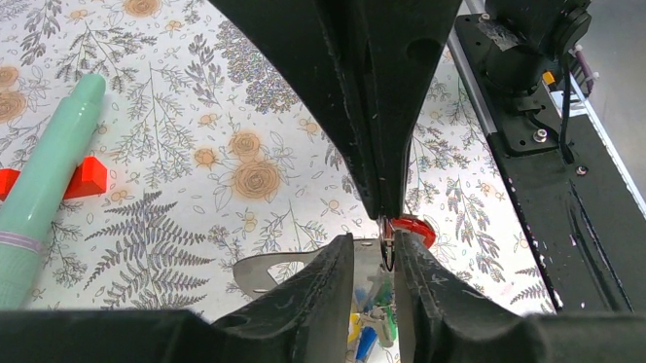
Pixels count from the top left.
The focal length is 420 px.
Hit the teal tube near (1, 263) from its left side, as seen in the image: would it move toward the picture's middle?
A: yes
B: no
A
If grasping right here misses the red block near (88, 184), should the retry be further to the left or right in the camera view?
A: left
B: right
A
